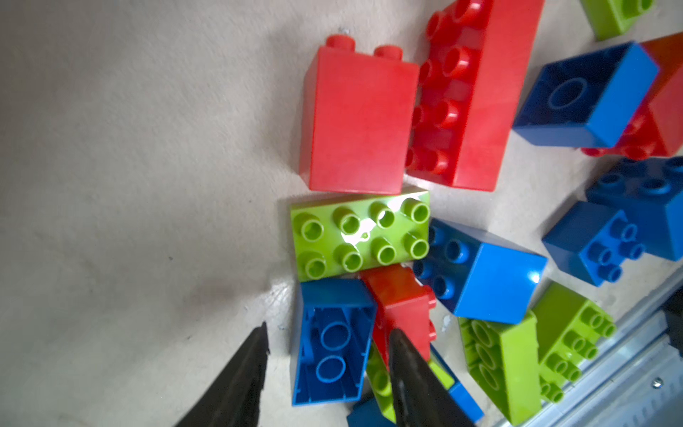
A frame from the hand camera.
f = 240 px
How wide is the upturned blue brick seen at (x=333, y=355), so I know how far to open the claw (mm)?

~31mm.

Between the tabletop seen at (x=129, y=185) and the red brick seen at (x=403, y=307), how far is it (mm)?

~116mm.

